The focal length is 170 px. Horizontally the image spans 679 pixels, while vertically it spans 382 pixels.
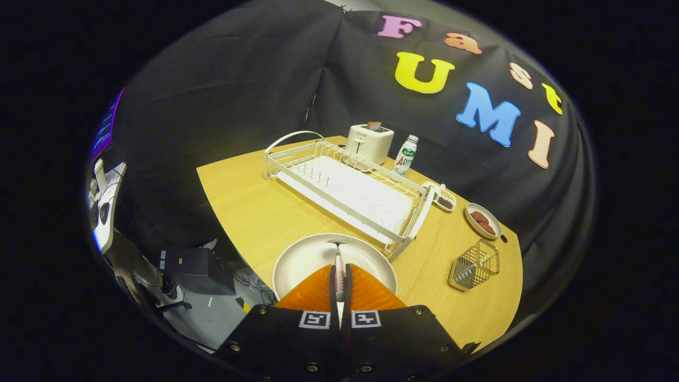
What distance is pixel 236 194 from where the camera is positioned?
0.355 metres

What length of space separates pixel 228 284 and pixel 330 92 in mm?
1322

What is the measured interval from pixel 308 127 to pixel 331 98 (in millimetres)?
274

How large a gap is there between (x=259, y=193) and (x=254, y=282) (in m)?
0.641

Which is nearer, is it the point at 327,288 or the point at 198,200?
the point at 327,288

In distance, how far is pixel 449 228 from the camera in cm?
42.6

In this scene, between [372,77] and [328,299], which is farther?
[372,77]

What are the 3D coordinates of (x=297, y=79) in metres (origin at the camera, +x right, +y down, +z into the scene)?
(-0.266, -0.781, 0.741)

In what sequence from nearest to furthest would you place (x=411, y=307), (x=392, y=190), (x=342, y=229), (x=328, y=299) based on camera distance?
(x=411, y=307), (x=328, y=299), (x=342, y=229), (x=392, y=190)

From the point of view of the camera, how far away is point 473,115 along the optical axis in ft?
1.931

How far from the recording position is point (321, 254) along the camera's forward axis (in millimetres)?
260

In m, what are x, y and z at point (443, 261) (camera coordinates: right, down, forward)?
(0.223, 0.161, 0.318)

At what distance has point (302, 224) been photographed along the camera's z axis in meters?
0.323

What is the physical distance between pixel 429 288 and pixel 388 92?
1013 mm

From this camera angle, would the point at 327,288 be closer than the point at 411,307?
No

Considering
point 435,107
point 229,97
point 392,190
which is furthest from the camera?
point 435,107

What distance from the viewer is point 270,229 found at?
0.296m

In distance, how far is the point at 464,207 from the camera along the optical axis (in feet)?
1.848

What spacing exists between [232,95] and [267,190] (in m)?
0.645

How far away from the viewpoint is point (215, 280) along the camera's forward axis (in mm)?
463

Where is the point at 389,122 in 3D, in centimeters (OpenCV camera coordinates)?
(25.3, -47.8, 85.4)

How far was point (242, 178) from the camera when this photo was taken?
416 millimetres

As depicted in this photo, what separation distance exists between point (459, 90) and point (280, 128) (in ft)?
3.390
